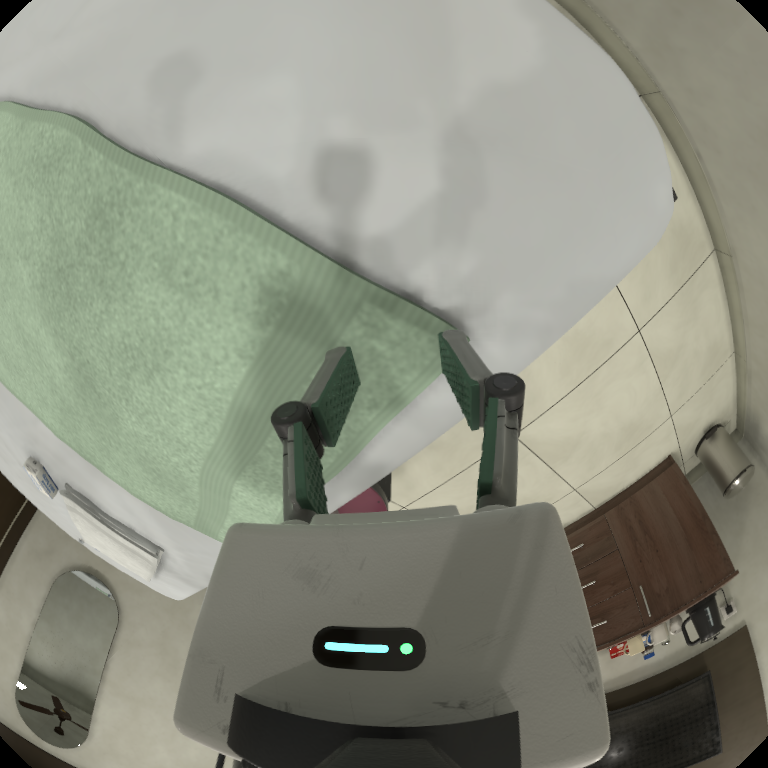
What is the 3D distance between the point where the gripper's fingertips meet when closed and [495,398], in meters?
0.063

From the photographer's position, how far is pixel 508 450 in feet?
0.306

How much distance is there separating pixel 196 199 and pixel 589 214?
0.228m

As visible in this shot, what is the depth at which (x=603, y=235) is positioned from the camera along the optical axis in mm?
143

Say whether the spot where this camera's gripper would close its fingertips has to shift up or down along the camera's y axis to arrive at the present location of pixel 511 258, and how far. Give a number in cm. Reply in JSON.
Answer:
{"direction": "up", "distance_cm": 6.3}

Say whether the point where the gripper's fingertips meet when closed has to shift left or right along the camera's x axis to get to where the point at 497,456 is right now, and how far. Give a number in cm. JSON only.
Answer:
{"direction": "right", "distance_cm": 2.6}

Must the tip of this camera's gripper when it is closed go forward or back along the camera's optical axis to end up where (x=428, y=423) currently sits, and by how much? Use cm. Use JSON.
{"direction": "forward", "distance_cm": 7.3}

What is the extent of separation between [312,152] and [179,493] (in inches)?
14.65

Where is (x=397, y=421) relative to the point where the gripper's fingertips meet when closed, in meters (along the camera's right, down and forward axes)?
(0.003, 0.036, 0.072)

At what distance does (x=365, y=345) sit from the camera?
0.627ft

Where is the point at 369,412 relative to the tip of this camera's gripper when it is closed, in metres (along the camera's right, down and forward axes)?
(-0.017, 0.028, 0.062)

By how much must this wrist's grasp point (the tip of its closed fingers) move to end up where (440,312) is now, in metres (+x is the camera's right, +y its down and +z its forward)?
(0.027, -0.034, 0.023)

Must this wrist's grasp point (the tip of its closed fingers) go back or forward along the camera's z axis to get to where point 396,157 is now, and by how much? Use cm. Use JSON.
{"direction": "back", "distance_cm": 2.8}

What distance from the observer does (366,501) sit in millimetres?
897

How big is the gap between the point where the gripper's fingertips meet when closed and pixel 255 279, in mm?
99

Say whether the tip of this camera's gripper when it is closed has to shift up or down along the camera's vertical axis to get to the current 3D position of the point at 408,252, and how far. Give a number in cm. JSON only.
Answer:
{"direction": "up", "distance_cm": 6.4}

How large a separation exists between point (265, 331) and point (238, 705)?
18.8 cm

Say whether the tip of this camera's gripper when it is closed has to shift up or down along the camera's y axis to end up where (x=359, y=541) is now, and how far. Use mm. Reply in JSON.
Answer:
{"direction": "down", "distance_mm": 39}

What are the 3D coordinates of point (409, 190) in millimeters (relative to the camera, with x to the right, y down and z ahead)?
(13, -100, 141)

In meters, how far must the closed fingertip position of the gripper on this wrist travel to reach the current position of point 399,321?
0.036
